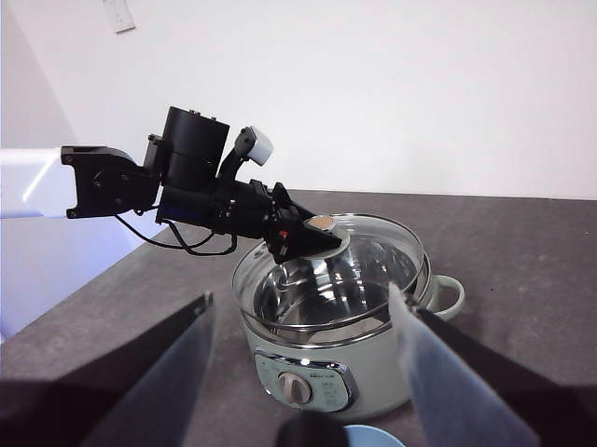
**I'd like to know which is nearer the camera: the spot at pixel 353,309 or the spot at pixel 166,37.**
the spot at pixel 353,309

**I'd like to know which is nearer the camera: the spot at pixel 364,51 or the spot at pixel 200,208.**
the spot at pixel 200,208

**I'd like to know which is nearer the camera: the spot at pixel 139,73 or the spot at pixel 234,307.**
the spot at pixel 234,307

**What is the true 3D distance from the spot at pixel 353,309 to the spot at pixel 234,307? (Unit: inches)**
9.2 inches

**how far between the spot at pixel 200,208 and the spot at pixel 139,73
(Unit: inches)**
35.8 inches

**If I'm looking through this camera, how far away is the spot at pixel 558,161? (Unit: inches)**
30.1 inches

